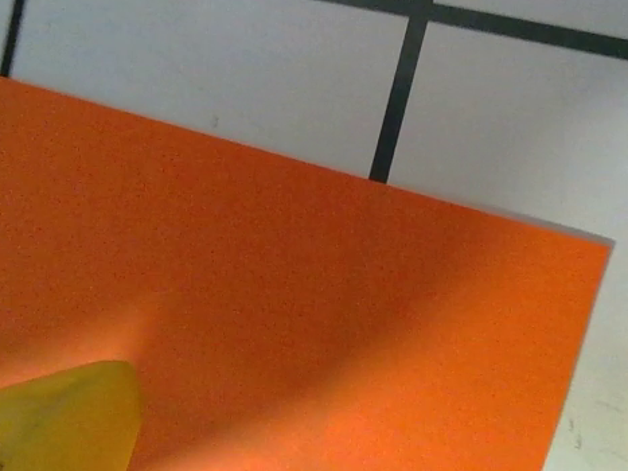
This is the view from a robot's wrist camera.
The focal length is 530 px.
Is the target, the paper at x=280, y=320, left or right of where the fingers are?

left

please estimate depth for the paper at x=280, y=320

about 11.6 cm

